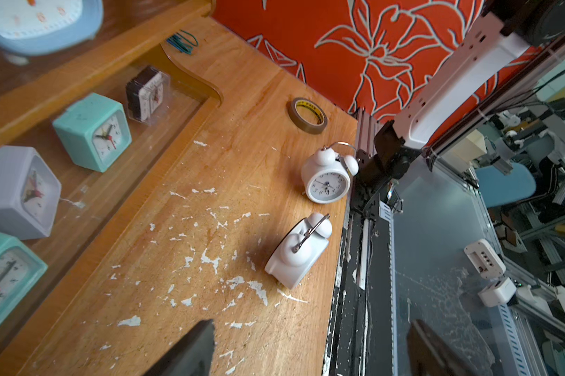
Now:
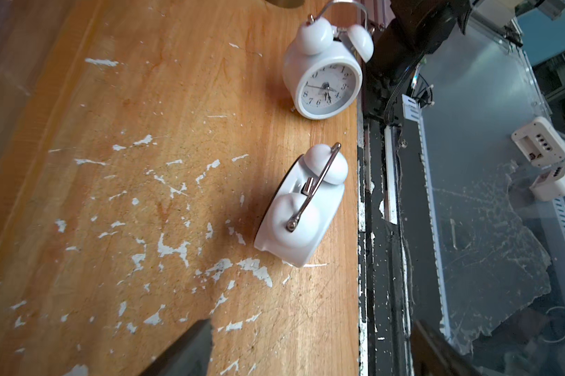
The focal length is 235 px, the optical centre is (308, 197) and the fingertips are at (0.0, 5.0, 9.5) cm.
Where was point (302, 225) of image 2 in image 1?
[301, 251]
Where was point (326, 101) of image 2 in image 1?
[326, 192]
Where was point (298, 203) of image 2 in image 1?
[301, 238]
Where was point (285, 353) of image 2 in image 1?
[266, 358]
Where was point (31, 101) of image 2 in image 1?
[164, 156]
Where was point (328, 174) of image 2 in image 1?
[320, 227]
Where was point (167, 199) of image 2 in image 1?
[214, 228]
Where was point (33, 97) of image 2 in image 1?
[165, 154]
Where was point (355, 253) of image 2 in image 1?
[329, 301]
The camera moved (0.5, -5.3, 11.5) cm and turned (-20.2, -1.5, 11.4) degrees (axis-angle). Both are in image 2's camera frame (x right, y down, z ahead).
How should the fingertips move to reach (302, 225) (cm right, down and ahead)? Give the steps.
In image 1: (301, 251)
Lens distortion: small
With the camera's turn undone = (301, 251) rotated by (20.2, 1.5, -11.4) degrees = (310, 167)
Shift in y = 167 - 225 = -58 px
Pixels from centre = 167 - 197 = -30 px
Depth = (focal length * move down - pixels from centre * move ahead) / shift = (235 * (-5.3) - (-30) * 11.5) / (-58) = (-1245.5 - (-345)) / (-58) = -900.5 / (-58) = 15.5 cm
Right of the camera ≈ -0.4 cm
Down from the camera ≈ 1.7 cm
Offset = (right, down, depth) - fingertips = (-0.4, 1.7, 15.5) - (0.0, 5.0, 9.5) = (-0.4, -3.3, 6.0) cm
Would closing now pinch that exact spot? no
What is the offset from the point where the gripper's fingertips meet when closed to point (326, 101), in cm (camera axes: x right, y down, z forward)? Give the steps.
In image 1: (326, 192)
Lens distortion: small
With the camera's turn undone = (326, 192) rotated by (20.2, 1.5, -11.4) degrees = (324, 101)
Shift in x = 324 - 326 = -2 px, too small to triangulate
Depth ≈ 28.0 cm
Right of the camera ≈ 2.2 cm
Down from the camera ≈ -10.8 cm
Offset = (right, down, depth) - fingertips = (2.2, -10.8, 28.0) - (0.0, 5.0, 9.5) = (2.2, -15.8, 18.5) cm
Would closing now pinch that exact spot? no
